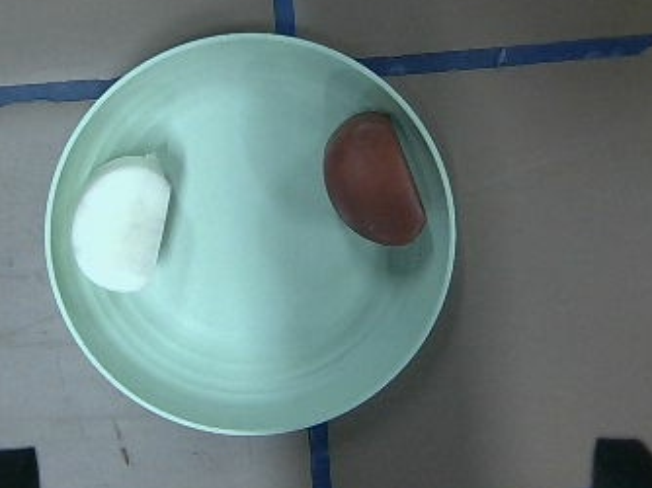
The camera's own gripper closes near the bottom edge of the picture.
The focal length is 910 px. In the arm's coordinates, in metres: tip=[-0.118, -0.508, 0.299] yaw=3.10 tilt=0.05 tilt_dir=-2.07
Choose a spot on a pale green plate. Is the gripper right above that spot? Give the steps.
Pale green plate: at (270, 319)
Going straight down, the gripper lands at: (256, 218)
Offset right in the picture ≈ 0.006 m
Offset up in the picture ≈ -0.053 m
Picture right, in the arm's axes = (cos(yaw), sin(yaw)) = (cos(3.10), sin(3.10)) = (-0.999, 0.042)
Picture up, in the arm's axes = (-sin(yaw), cos(yaw)) = (-0.042, -0.999)
Move = offset right × picture right + offset up × picture up = 0.006 × (-0.999, 0.042) + (-0.053) × (-0.042, -0.999) = (-0.004, 0.053) m
New position = tip + move = (-0.118, -0.508) + (-0.004, 0.053) = (-0.122, -0.455) m
Length of the move = √((-0.004)² + 0.053²) = 0.053 m
Lined up (within 0.02 m)? 0.053 ≥ 0.02, so no
